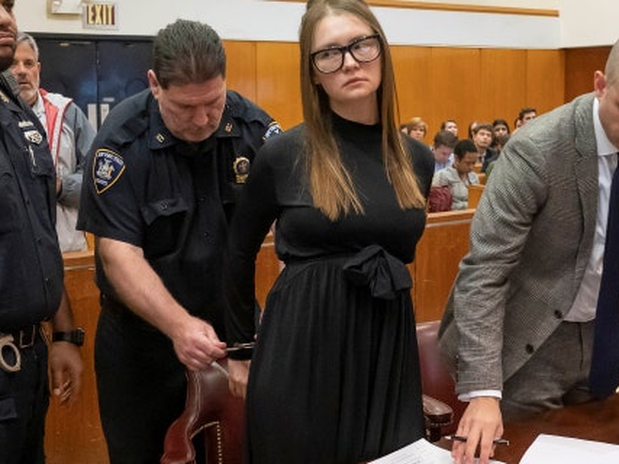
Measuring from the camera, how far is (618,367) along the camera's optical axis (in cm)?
199

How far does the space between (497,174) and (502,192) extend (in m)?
0.05

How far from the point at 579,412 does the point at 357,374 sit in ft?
1.84

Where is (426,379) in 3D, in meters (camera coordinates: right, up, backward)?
(0.33, -0.42, -2.56)

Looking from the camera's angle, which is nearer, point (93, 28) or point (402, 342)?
point (402, 342)

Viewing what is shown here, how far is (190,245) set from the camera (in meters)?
2.33

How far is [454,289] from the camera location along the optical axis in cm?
195

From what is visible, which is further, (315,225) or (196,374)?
(196,374)

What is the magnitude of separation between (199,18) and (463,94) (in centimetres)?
425

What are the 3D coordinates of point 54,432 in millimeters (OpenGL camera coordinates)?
(-949, -746, -3349)

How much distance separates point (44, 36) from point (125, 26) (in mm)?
891

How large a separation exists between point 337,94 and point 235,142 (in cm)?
70

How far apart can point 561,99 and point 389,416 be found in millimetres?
12579

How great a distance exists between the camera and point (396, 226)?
177 centimetres

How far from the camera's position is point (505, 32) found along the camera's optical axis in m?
12.9

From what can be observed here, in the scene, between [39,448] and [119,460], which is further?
[119,460]

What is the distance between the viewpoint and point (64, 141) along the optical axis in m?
3.86

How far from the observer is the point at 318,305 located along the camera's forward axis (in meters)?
1.75

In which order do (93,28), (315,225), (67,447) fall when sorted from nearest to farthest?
(315,225) < (67,447) < (93,28)

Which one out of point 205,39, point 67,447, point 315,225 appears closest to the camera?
point 315,225

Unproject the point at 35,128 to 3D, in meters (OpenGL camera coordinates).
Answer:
(-0.63, 0.24, -2.09)

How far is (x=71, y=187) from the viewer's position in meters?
3.69

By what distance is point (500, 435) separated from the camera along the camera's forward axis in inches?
69.8
